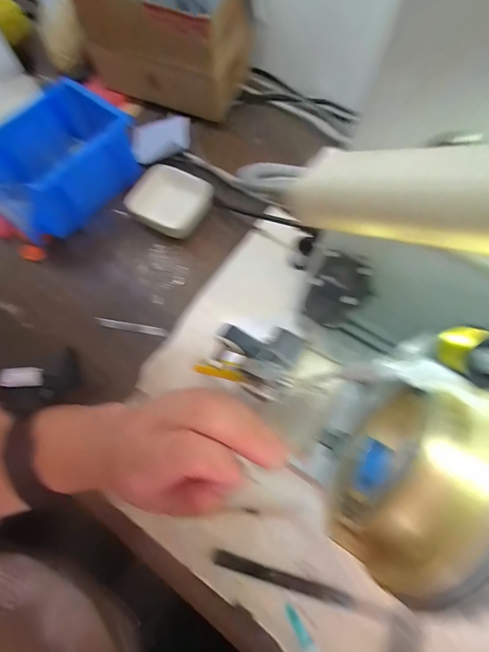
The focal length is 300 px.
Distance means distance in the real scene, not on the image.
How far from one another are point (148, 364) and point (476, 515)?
0.958 feet

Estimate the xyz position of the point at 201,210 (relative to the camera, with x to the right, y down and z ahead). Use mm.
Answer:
(-56, -150, 397)

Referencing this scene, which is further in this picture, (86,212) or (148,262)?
(86,212)

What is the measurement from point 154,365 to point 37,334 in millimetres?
149

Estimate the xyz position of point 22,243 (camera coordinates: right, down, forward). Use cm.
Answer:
(-28.4, -10.5, 39.0)

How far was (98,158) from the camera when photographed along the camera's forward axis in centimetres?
35.8

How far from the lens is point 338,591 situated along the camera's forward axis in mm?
273

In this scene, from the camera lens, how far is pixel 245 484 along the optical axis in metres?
0.288

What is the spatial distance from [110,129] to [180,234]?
0.135 meters

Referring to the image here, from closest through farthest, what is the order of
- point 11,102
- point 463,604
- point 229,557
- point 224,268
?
point 463,604 → point 229,557 → point 224,268 → point 11,102

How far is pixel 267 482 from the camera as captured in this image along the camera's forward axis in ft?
0.966

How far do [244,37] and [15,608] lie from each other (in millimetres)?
667

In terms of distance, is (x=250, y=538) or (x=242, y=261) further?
(x=242, y=261)

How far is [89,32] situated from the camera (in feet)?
1.508

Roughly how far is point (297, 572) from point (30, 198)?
1.646 ft

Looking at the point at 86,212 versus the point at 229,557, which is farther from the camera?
the point at 86,212

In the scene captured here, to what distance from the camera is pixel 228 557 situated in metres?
0.275

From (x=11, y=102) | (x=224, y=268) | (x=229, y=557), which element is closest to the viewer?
(x=229, y=557)

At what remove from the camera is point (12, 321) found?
357 millimetres

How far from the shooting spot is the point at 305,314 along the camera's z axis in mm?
300

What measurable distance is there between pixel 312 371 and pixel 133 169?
0.362 m

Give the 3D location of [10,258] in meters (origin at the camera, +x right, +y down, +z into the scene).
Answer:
(-0.310, -0.089, 0.402)

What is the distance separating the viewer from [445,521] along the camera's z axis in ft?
0.414
